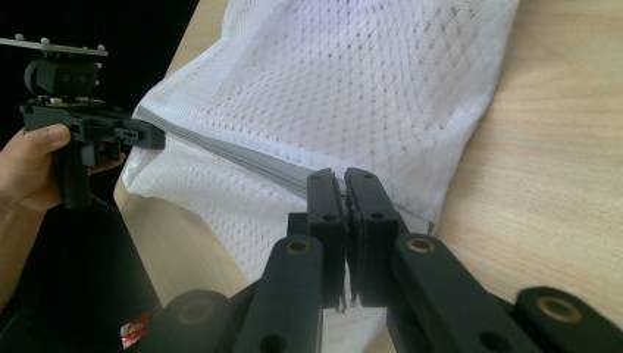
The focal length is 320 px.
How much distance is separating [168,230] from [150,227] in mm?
52

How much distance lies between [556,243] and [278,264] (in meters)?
0.104

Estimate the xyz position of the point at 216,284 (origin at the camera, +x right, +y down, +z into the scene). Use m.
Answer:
(-0.071, 0.082, 0.241)

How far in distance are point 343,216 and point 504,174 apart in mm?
87

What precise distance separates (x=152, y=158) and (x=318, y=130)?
17.3cm

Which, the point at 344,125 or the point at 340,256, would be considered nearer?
the point at 340,256

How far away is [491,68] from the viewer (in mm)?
129

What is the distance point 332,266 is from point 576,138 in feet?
0.345

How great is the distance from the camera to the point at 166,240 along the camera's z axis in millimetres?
327

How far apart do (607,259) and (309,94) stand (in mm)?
158

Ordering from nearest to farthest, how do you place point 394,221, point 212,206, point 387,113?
point 394,221, point 387,113, point 212,206

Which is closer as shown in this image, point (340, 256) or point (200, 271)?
point (340, 256)

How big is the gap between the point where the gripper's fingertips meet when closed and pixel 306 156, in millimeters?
52

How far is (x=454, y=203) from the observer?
136mm

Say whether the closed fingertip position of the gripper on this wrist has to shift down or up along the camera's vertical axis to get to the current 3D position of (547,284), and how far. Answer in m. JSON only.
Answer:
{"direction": "down", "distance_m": 0.031}

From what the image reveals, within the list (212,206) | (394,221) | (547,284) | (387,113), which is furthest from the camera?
(212,206)

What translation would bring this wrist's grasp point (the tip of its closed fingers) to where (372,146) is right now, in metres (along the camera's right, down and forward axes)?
(0.019, -0.020, 0.033)

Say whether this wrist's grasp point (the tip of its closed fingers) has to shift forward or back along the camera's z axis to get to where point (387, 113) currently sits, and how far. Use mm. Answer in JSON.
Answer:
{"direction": "forward", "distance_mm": 52}

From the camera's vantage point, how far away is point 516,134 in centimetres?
13.0

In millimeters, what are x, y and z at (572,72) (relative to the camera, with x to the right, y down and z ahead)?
(101, -40, 122)

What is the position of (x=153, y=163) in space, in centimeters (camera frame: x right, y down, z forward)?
(-13.4, -1.0, 27.1)

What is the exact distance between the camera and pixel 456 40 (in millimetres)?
138

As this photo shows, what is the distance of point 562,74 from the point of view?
0.409 feet

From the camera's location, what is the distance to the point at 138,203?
1.378 ft

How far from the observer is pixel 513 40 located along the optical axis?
0.466 ft

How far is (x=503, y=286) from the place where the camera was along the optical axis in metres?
0.117

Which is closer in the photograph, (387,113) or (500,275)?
(500,275)
